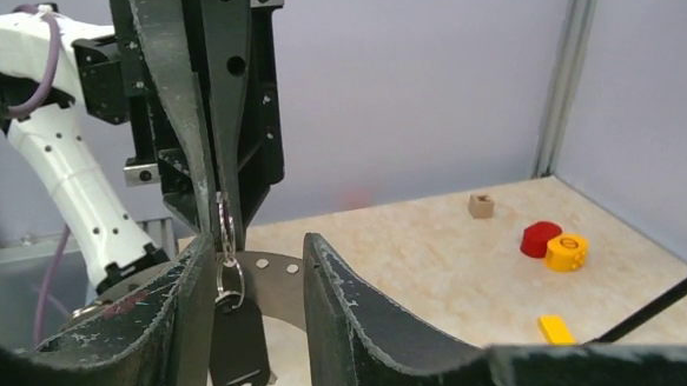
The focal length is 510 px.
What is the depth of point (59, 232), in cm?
83.4
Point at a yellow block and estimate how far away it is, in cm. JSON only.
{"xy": [566, 246], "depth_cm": 71.9}
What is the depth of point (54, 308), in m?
0.692
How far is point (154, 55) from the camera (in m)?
0.208
